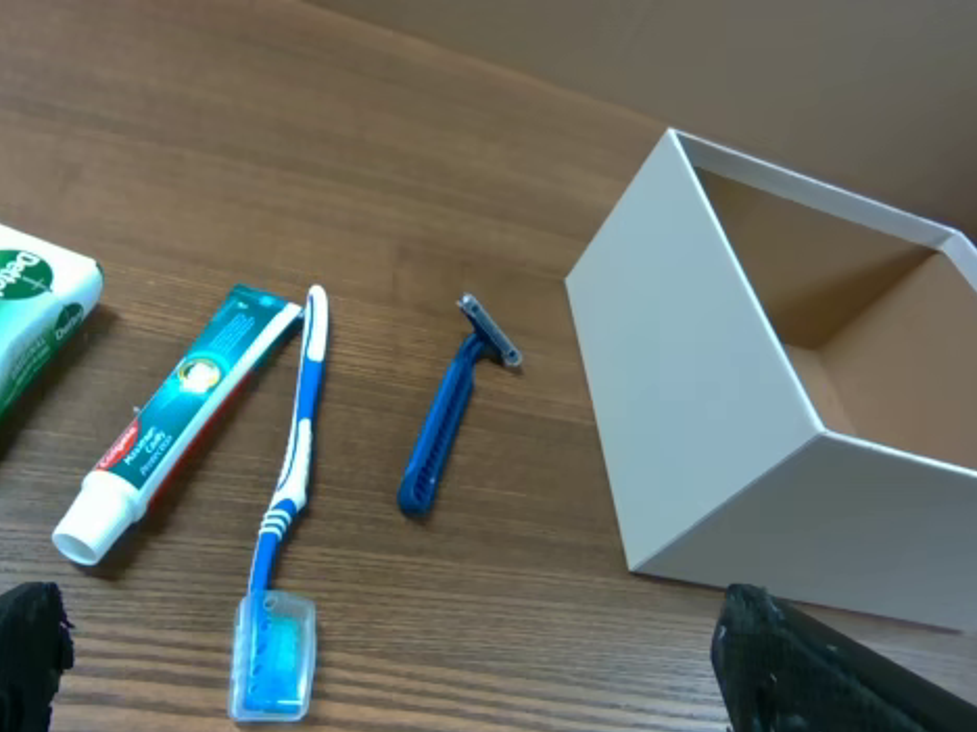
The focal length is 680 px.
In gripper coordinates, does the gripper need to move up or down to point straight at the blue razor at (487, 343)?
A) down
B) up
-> A) down
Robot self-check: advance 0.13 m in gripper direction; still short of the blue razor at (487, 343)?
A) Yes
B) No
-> A) Yes
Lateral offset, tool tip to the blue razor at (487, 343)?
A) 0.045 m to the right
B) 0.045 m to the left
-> A) 0.045 m to the right
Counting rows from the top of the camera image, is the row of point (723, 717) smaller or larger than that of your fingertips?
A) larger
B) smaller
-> A) larger
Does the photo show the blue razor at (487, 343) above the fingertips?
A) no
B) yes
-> B) yes
